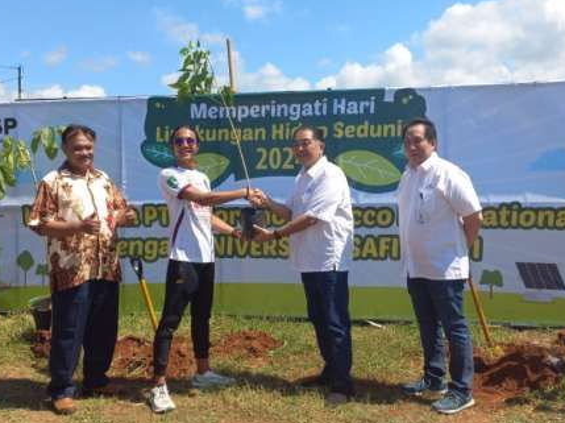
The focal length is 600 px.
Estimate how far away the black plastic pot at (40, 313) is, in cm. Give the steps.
Endpoints: (40, 296), (41, 331)
Real size: about 29.4 cm
Size in the image = sqrt((41 - 40)^2 + (331 - 296)^2) = 35 px
Depth = focal length * real size / size in the image = 600 * 29.4 / 35 = 504.0 cm
